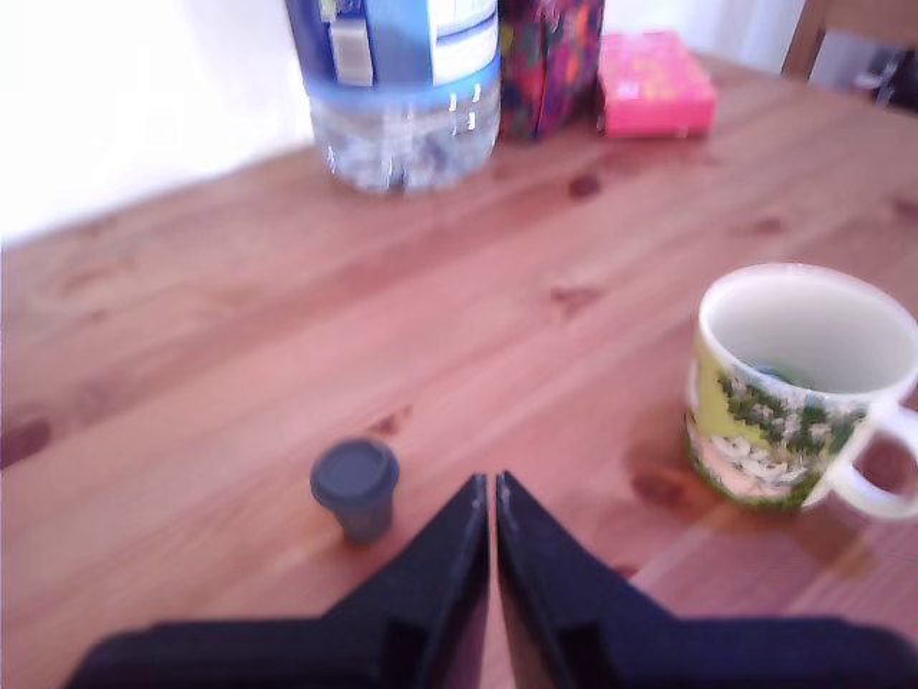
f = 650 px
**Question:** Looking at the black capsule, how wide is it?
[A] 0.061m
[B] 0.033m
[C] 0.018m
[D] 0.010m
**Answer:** B

